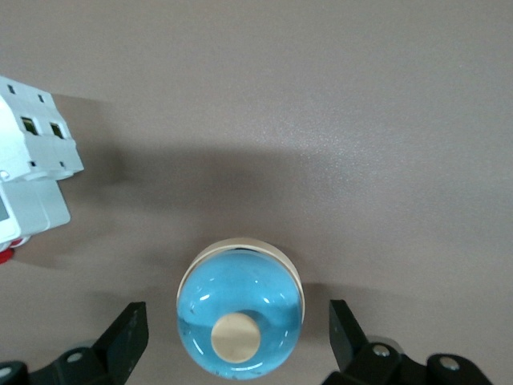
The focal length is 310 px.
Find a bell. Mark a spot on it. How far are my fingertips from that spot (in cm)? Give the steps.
Where the fingertips would meet: pixel (237, 306), depth ≈ 16.4 cm
Bell: pixel (240, 320), depth ≈ 12.5 cm
Ahead = object depth - fingertip depth = 12.5 - 16.4 = -3.9 cm
Right of the fingertips ≈ 0.4 cm
Down from the fingertips ≈ -0.9 cm
Straight-line distance = √(ahead² + right² + down²) = √((-3.9)² + 0.4² + (-0.9)²) = 4.0 cm
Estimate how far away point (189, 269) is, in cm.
15.6
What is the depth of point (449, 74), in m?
0.15
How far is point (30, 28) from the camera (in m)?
0.15
